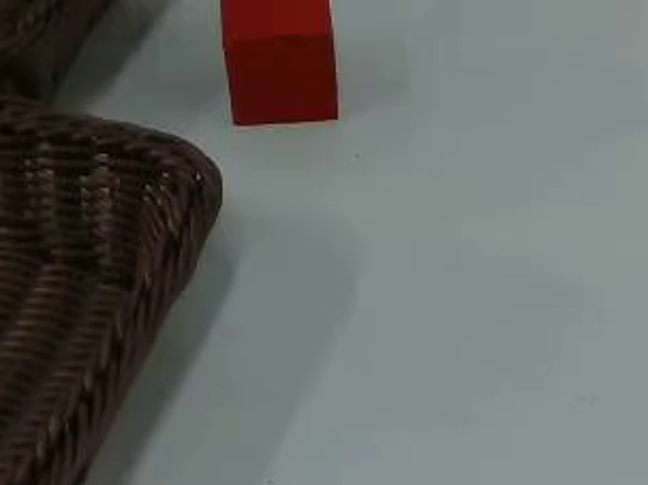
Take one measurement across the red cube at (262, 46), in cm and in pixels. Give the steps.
Real size ≈ 4.8 cm
Edges: (223, 49), (334, 42)
Size in the image = √((334 − 223)² + (49 − 42)²) = 111 px
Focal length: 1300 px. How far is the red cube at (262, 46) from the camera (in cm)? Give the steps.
Depth = focal length × real size ÷ size in the image = 1300 × 4.8 ÷ 111 = 56.2 cm
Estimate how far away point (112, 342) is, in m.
0.431
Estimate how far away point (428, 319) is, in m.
0.520
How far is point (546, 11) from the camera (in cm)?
65.6
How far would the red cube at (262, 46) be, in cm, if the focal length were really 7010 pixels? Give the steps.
Depth = focal length × real size ÷ size in the image = 7010 × 4.8 ÷ 111 = 303.1 cm
